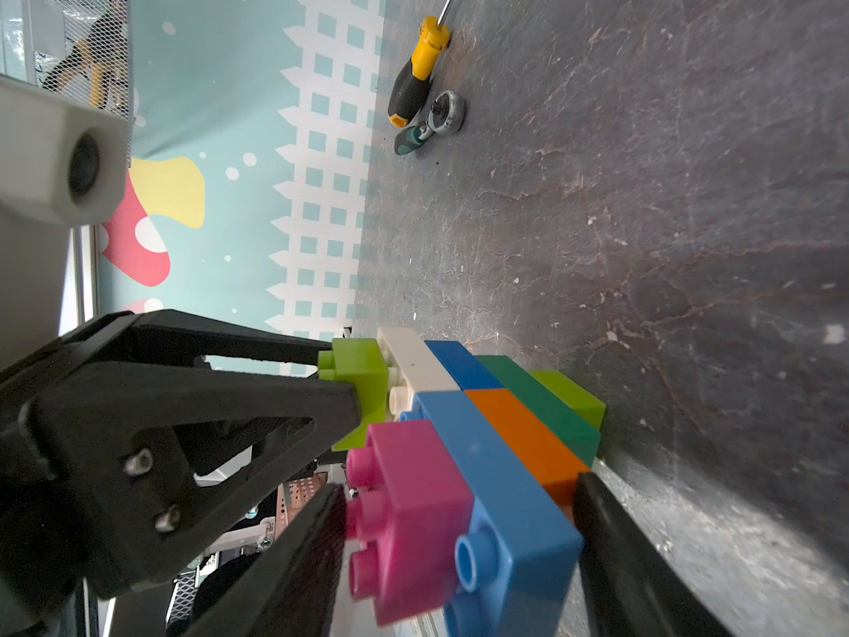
Which one's nearer to the gripper jaws — the blue brick at 509,602 or the screwdriver?
Answer:
The blue brick
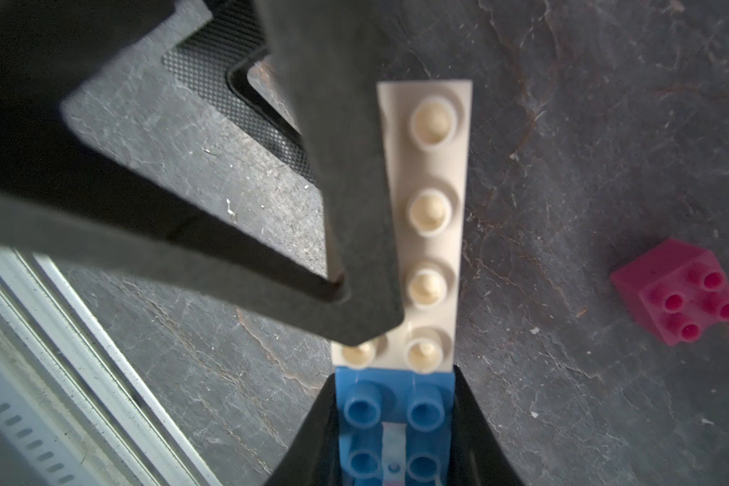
Which one's nearer to the gripper jaws — the blue brick at 378,395 or the pink square lego brick at 676,293?
Answer:
The blue brick
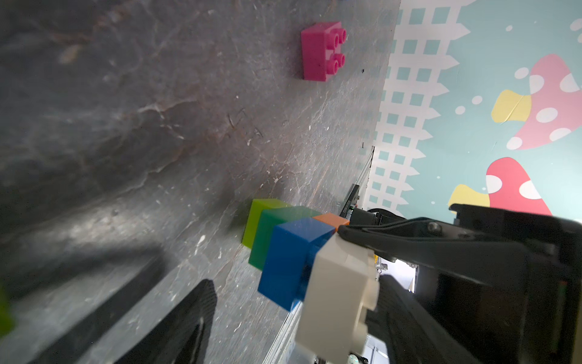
Which one's nearer to the gripper jaws — the lime green square brick at 261,203 or the blue block?
Answer:
The blue block
